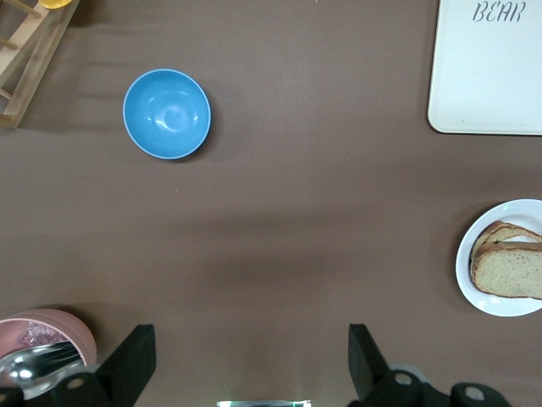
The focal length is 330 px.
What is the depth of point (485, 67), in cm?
54.7
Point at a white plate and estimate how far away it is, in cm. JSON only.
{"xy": [522, 212], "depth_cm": 57.6}
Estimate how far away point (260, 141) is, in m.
0.564
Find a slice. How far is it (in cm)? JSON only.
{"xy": [506, 267], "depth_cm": 56.0}
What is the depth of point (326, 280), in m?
0.615
